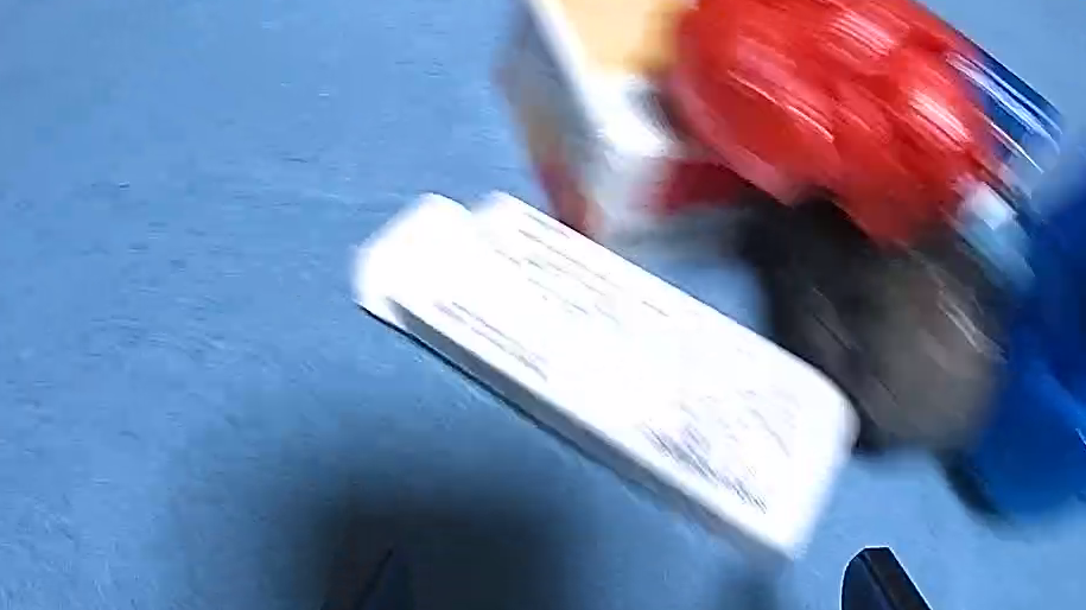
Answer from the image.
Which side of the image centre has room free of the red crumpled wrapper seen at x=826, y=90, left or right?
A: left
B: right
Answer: A
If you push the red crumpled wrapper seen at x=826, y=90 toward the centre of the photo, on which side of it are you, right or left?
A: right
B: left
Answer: A
